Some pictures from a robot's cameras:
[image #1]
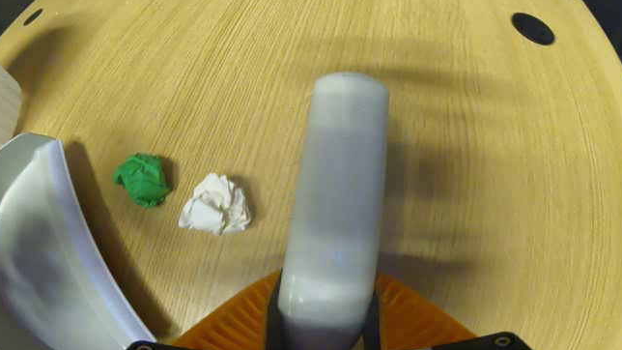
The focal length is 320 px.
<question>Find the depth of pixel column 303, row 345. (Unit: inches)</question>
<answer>4.1</answer>
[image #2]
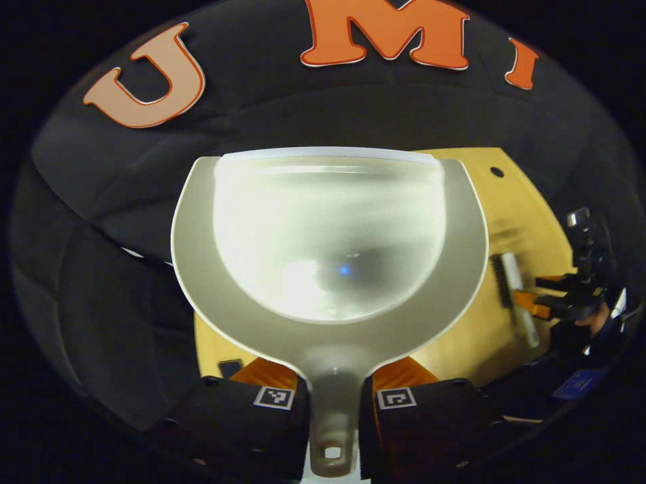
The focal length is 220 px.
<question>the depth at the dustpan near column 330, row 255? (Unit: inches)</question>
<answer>5.4</answer>
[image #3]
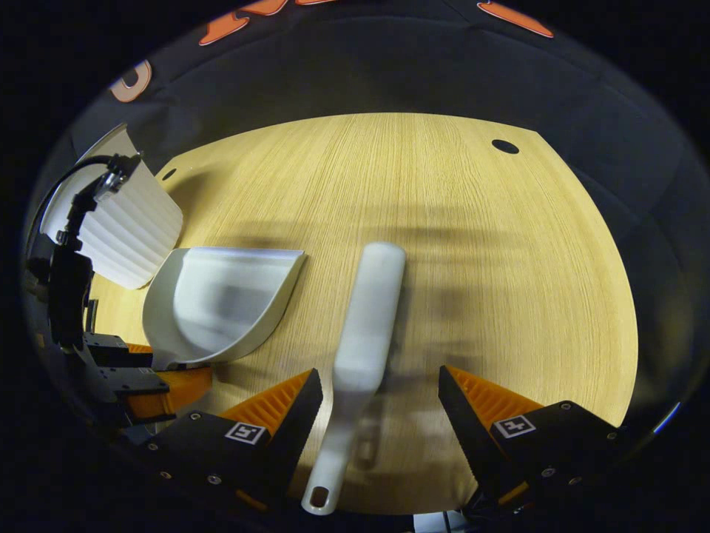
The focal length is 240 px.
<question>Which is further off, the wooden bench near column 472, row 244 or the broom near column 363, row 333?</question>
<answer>wooden bench</answer>
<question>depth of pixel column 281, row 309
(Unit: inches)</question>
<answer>8.2</answer>
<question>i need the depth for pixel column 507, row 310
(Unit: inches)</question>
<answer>7.3</answer>
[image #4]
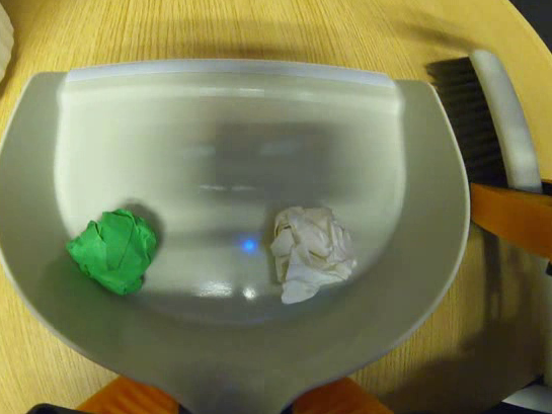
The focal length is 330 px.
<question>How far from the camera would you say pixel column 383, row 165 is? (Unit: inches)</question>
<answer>6.2</answer>
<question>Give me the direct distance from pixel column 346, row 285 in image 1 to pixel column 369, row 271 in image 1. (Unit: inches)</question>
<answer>0.4</answer>
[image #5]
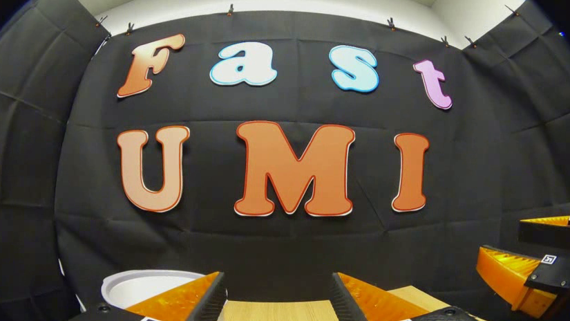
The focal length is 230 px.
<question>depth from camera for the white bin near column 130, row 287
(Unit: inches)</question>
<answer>12.9</answer>
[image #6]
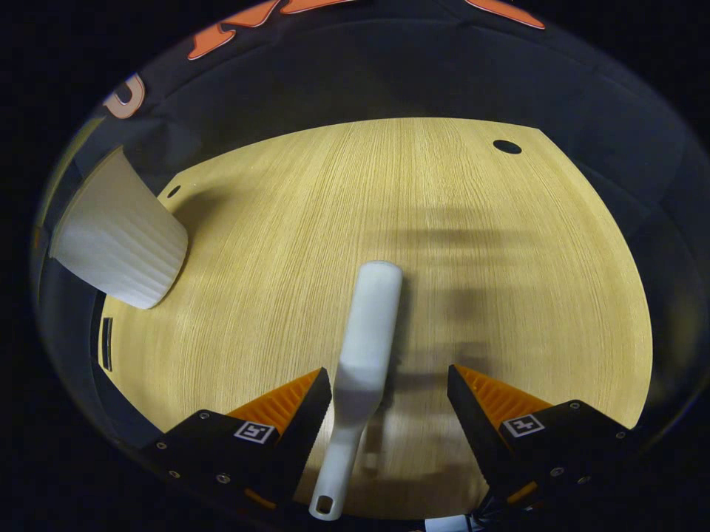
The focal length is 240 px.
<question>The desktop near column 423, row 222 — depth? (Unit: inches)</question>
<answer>9.8</answer>
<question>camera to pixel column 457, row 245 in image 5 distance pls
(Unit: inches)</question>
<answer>26.2</answer>
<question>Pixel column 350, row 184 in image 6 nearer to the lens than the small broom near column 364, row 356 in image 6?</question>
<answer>No.</answer>
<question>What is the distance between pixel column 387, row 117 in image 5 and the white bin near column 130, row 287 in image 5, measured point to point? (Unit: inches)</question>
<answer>38.5</answer>
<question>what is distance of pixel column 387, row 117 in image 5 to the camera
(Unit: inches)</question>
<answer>28.6</answer>
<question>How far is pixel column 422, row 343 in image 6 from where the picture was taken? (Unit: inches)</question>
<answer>7.3</answer>
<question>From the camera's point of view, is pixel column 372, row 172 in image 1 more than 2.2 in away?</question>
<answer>Yes.</answer>
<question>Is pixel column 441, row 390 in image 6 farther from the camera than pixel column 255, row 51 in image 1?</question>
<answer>No.</answer>
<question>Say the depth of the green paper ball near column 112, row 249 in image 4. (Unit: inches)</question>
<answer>4.6</answer>
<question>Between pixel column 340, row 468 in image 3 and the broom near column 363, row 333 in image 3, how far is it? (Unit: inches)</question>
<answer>4.5</answer>
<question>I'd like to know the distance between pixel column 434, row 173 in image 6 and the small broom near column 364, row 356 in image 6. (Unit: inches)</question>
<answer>10.3</answer>
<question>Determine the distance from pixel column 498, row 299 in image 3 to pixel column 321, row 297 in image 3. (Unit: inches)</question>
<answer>6.4</answer>
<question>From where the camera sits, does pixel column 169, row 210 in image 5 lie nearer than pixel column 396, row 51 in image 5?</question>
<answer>Yes.</answer>
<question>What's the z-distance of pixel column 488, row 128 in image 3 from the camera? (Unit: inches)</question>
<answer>13.3</answer>
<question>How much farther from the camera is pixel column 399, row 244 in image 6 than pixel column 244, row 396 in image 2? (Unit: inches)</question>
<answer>7.3</answer>
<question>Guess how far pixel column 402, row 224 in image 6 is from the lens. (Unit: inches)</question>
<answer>9.9</answer>
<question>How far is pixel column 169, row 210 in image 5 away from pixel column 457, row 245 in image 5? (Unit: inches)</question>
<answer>45.5</answer>
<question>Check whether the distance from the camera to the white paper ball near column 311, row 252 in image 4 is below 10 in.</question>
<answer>Yes.</answer>
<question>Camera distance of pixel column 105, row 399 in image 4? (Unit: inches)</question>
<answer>2.9</answer>
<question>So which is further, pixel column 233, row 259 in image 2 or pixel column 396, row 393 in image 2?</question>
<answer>pixel column 233, row 259 in image 2</answer>
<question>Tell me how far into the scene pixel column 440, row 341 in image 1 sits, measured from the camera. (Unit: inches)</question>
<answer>3.1</answer>
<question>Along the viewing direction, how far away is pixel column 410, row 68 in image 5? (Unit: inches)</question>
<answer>31.9</answer>
